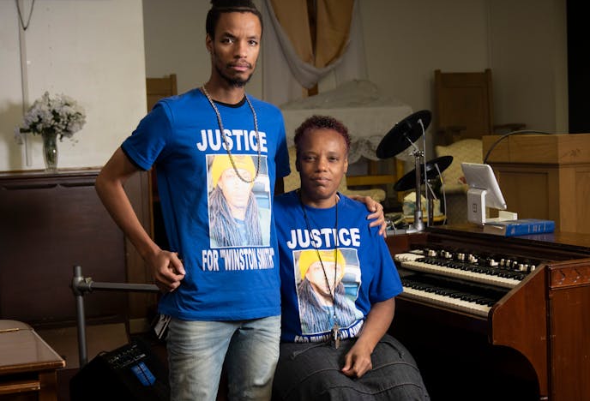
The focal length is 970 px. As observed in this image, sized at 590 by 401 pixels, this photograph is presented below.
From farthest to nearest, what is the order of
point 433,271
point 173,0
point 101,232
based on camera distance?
point 173,0, point 101,232, point 433,271

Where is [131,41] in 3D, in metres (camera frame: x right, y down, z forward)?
(-1.09, -1.05, 6.45)

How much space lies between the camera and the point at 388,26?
29.4ft

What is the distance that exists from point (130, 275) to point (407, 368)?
11.5 feet

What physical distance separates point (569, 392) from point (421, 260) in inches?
29.9

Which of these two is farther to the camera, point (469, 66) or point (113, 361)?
point (469, 66)

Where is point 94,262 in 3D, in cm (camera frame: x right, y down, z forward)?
(-118, 37, 565)

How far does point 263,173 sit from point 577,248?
3.40 ft

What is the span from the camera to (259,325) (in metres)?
2.70

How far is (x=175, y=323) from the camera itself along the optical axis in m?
2.65

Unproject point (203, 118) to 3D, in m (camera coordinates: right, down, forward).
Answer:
(-0.25, -0.22, 2.64)

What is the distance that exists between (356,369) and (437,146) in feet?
20.7

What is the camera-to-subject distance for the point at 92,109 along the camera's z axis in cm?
633

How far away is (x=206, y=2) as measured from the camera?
8195 millimetres

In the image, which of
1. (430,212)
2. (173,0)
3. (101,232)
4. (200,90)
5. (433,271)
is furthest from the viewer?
(173,0)

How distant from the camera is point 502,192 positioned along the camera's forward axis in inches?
187

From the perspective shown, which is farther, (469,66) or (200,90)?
(469,66)

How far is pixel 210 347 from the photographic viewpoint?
263 cm

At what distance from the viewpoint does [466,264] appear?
10.7ft

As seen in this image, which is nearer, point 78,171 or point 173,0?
point 78,171

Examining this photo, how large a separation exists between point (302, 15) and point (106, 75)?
2621mm

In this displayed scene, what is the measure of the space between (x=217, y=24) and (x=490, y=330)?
1.15 m

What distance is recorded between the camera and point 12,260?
5.46 meters
